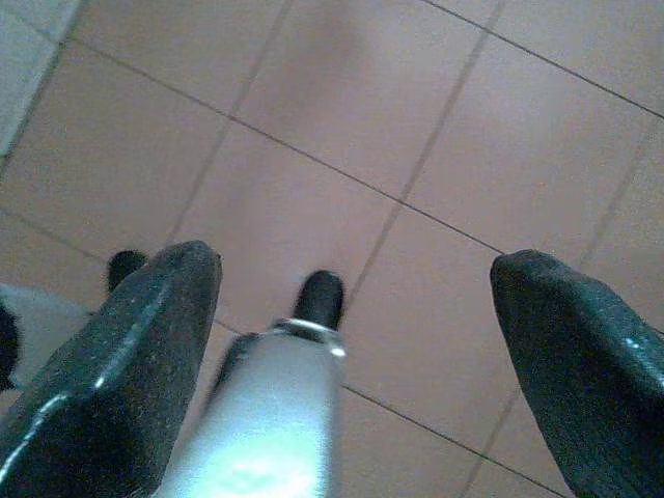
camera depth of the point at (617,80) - 0.664 m
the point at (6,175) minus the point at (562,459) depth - 0.621 m
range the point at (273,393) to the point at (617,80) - 0.749 m
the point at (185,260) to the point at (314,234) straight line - 0.599 m
